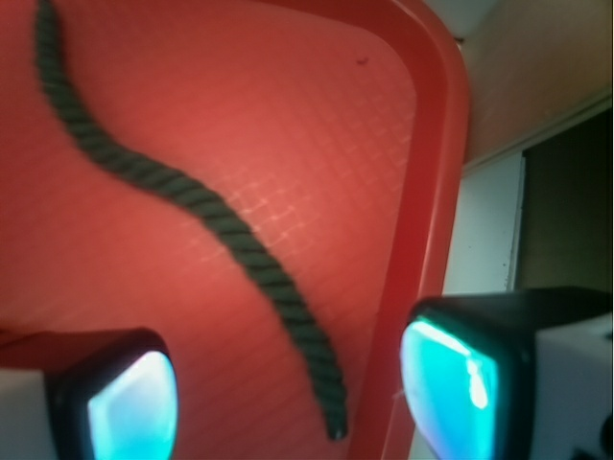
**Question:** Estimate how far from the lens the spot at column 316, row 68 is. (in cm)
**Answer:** 15.6 cm

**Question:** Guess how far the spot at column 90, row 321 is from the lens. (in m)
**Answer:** 0.130 m

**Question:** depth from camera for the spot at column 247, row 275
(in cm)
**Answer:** 13.9 cm

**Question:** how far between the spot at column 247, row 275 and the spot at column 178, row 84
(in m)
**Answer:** 0.096 m

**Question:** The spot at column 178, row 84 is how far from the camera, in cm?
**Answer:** 14.7 cm

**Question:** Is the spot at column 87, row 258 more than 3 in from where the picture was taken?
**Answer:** yes

